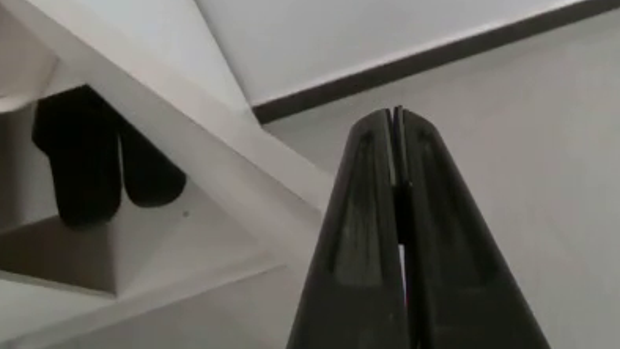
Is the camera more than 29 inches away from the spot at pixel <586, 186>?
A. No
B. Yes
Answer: B
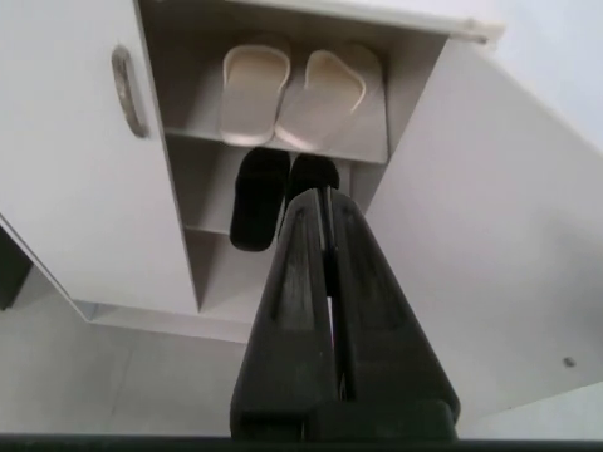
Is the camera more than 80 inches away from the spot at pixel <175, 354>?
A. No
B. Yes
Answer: A
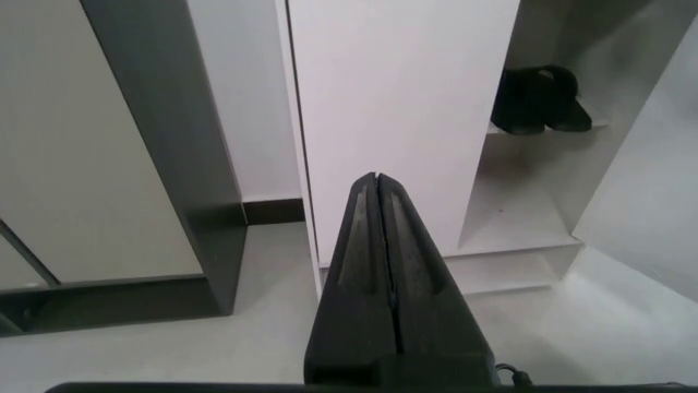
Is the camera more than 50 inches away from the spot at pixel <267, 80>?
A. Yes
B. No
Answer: B
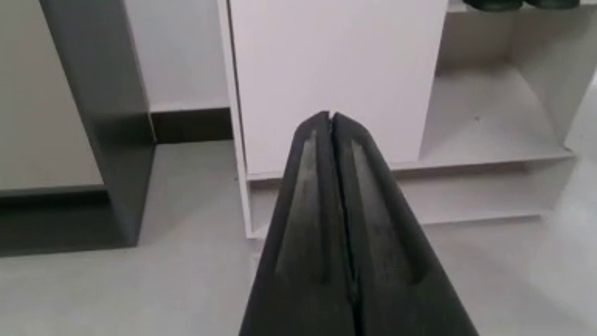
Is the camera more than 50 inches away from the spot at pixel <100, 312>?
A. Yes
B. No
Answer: B
